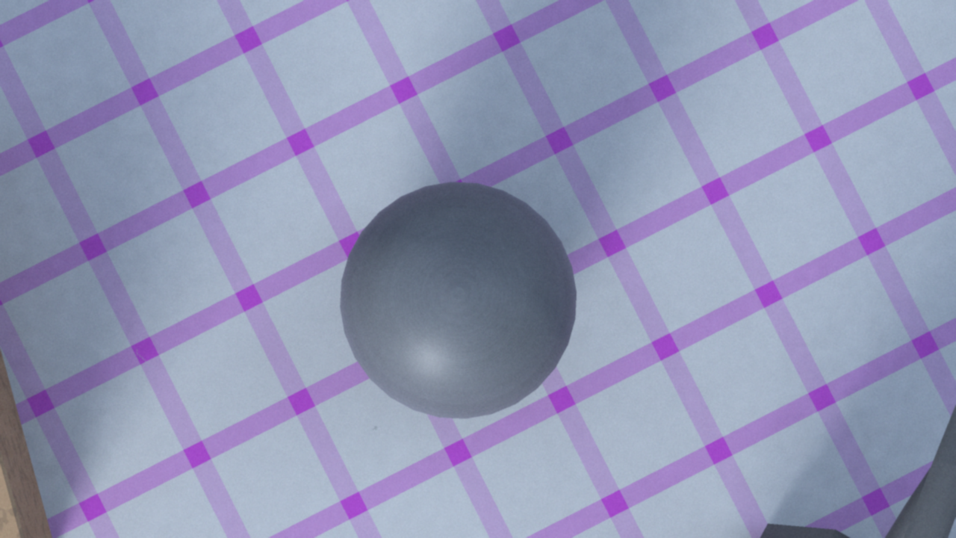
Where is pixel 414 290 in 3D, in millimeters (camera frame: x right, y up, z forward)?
(-15, -5, 748)

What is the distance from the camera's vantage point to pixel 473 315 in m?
0.747

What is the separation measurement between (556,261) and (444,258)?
0.096 ft

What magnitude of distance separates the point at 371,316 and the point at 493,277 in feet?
0.101

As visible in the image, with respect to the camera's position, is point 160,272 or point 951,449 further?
point 160,272

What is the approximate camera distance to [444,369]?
75.2 centimetres

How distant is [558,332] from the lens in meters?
0.761

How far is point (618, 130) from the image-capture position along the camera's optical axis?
807 mm

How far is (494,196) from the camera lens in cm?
76.4

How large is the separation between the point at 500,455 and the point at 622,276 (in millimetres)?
54

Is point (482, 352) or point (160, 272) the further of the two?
point (160, 272)

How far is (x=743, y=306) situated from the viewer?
2.636ft

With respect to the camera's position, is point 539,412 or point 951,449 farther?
point 539,412

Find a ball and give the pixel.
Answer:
[458, 300]

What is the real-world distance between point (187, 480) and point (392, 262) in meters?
0.088

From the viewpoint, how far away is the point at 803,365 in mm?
803

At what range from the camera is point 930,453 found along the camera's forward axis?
0.801 metres

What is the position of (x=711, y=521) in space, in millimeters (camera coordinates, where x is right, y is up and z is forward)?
(58, -62, 800)
